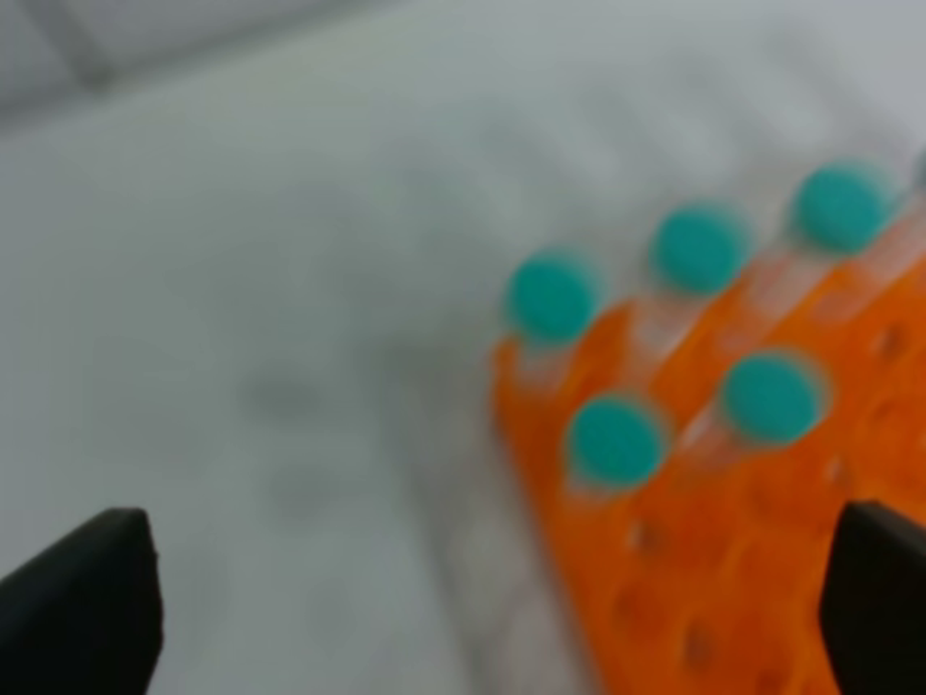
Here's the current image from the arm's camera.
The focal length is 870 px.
Operator: Who's farther from the camera here, the teal-green cap at pixel <773, 394> or the teal-capped test tube at pixel <554, 290>?
Robot: the teal-capped test tube
Operator: In three-dimensional space, how far apart are the teal-capped test tube at pixel <554, 290> and the teal-green cap at pixel <773, 394>? Roughly is fine. Say it as you would aloud.
Robot: two inches
